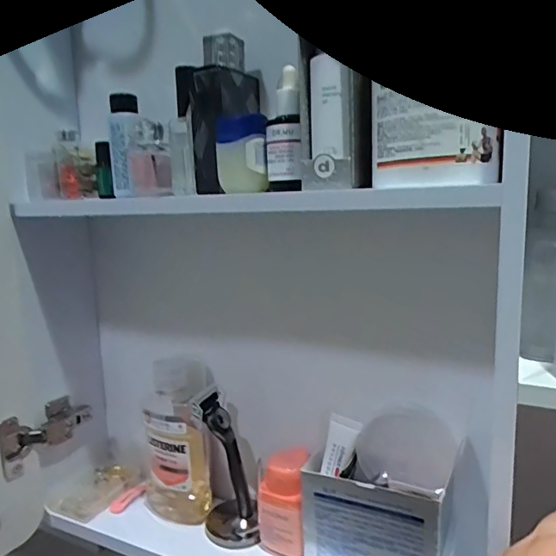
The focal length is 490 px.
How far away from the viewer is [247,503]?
0.502 metres

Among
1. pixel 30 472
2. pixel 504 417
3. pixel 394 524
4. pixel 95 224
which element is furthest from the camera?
pixel 95 224

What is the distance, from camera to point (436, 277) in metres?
0.627

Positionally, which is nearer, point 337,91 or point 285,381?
point 337,91

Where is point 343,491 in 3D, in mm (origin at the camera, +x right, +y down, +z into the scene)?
(56, 181, 414)

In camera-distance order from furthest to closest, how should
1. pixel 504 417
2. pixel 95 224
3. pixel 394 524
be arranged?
pixel 95 224, pixel 394 524, pixel 504 417

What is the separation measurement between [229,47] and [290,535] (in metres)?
0.435

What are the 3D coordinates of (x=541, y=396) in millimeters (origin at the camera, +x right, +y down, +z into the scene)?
(164, 74, 304)

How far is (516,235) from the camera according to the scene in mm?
291

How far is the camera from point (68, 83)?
1.808ft

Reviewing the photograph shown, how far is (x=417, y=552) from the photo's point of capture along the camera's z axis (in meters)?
0.393

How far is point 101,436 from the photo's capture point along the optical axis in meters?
0.613

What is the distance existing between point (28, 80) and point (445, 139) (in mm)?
429

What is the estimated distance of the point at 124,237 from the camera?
2.052ft

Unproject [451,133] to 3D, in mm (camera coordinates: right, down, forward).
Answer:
(109, -91, 308)

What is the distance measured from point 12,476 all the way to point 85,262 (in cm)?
24.1

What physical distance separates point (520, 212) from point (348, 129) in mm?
125

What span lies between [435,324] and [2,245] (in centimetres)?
53.7

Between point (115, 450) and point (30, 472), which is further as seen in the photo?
point (115, 450)

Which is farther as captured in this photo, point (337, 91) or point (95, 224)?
point (95, 224)

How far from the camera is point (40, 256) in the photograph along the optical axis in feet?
1.692

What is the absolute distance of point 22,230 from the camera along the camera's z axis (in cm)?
48.3

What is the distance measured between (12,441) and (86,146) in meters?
0.324
